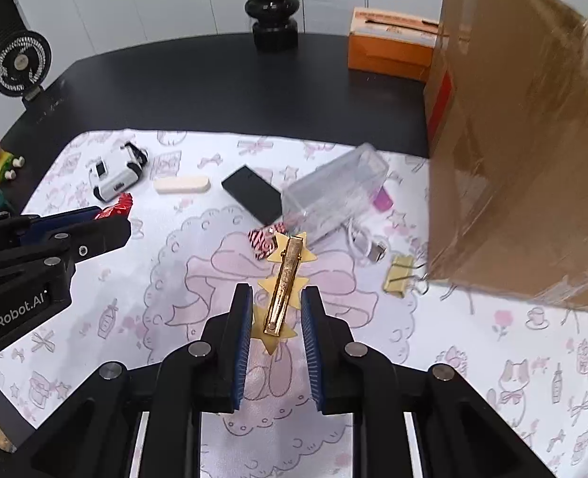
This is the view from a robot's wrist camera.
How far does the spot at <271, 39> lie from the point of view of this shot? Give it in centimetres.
40.0 cm
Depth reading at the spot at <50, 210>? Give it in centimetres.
28.3 cm
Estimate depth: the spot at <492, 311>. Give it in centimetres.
20.5 cm
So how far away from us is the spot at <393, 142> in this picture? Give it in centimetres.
30.0 cm
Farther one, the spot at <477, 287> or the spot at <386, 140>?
The spot at <386, 140>
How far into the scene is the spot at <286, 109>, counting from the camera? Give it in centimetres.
33.6 cm
